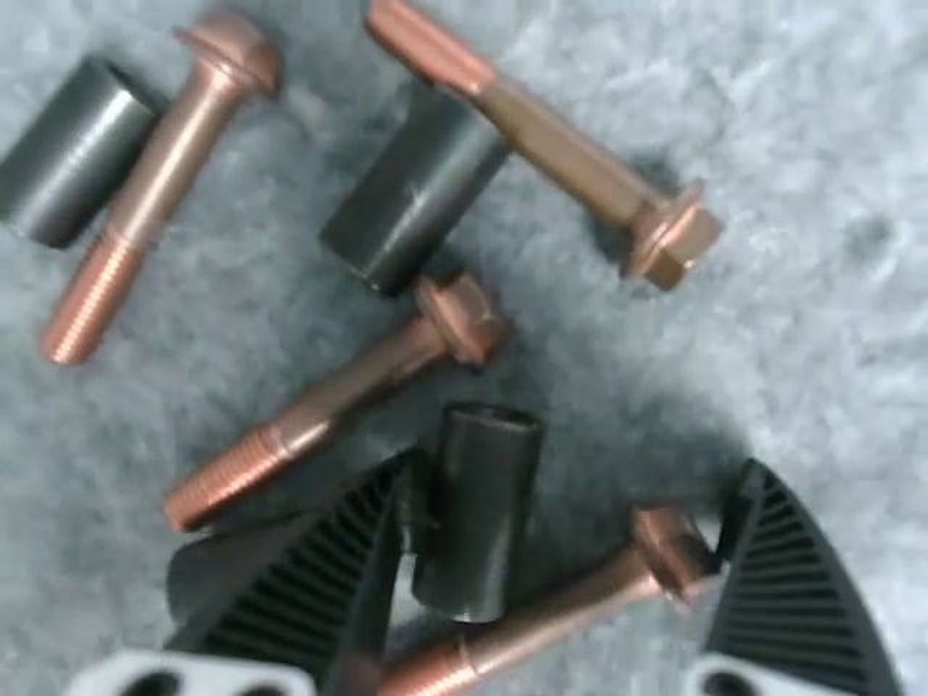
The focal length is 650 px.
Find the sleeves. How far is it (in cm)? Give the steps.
Pixel: (471, 508)
Edge pixels: (430, 501), (526, 524)
Apparent span = √((526 - 430)² + (524 - 501)²) = 99 px
Actual span ≈ 1.7 cm
Depth = focal length · actual span / apparent span = 650 · 1.7 / 99 = 11.2 cm
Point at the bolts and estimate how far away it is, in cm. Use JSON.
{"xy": [325, 406], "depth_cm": 12.2}
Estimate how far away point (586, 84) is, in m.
0.121
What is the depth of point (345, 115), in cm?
12.8
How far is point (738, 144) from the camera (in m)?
0.119
